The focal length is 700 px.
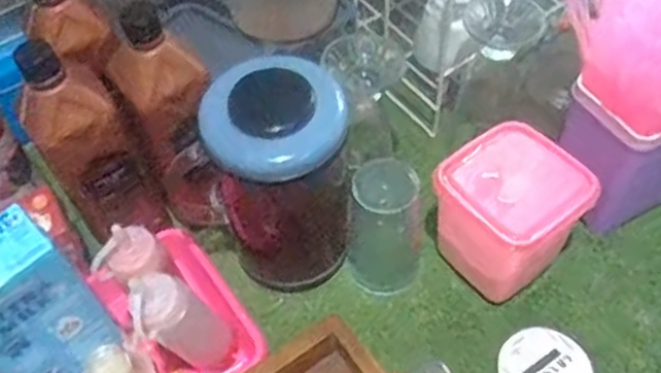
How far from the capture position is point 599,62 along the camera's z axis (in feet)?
1.989

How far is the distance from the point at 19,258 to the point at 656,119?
1.707 feet

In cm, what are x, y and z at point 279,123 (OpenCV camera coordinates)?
(-4.0, -5.0, 54.9)

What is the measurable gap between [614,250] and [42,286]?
0.540 metres

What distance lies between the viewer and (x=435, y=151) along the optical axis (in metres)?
0.789

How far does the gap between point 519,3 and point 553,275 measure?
0.267m

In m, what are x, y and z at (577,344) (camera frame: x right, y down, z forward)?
(0.225, 0.144, 0.638)

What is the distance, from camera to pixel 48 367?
595mm

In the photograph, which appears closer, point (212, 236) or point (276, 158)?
point (276, 158)

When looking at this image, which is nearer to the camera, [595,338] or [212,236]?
[595,338]

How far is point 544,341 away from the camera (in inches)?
25.13

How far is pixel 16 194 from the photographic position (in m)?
0.676

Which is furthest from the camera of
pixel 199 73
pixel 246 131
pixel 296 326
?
pixel 296 326

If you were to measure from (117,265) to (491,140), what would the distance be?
0.345 metres

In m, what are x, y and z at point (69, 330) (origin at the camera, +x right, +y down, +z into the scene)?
(-0.220, 0.121, 0.588)

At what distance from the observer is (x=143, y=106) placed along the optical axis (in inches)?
23.41

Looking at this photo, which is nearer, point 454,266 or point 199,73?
point 199,73

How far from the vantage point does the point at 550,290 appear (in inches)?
27.11

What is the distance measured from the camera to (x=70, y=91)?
56.5 cm

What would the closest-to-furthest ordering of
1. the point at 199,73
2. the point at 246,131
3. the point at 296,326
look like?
the point at 246,131
the point at 199,73
the point at 296,326

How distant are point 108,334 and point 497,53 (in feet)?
1.464

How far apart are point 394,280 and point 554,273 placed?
15.8cm

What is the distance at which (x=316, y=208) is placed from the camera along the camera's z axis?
685 mm
